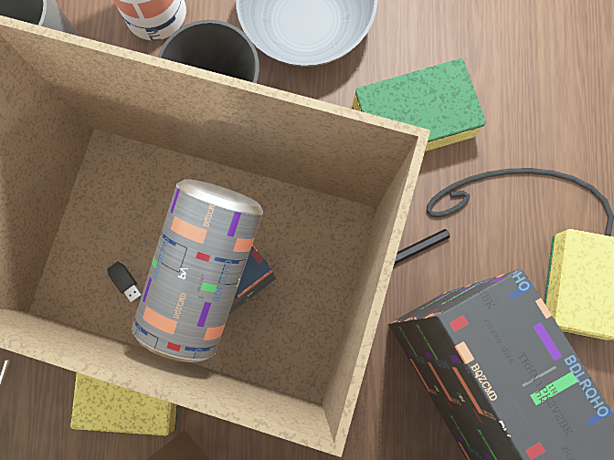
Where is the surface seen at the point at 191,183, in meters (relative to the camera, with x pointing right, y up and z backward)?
(-0.082, 0.033, -0.447)

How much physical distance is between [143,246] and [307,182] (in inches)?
6.61

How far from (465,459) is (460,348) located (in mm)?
243

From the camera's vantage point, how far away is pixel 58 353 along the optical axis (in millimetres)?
373

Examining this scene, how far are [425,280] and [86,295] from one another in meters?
0.32

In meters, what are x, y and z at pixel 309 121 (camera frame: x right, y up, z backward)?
(0.001, 0.072, -0.419)

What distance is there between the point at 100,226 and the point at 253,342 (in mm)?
185

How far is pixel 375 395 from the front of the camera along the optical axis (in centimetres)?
57.8

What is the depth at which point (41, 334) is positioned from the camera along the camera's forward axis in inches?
17.37

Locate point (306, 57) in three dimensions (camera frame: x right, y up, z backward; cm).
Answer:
(-0.1, 16.9, -62.0)

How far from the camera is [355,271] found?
594 mm

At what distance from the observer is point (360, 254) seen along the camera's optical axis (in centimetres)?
59.7

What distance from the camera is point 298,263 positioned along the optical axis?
0.59 meters

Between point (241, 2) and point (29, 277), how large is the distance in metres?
0.33

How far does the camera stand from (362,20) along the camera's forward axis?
61.4 cm

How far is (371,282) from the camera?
424 mm

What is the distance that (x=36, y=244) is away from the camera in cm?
56.1
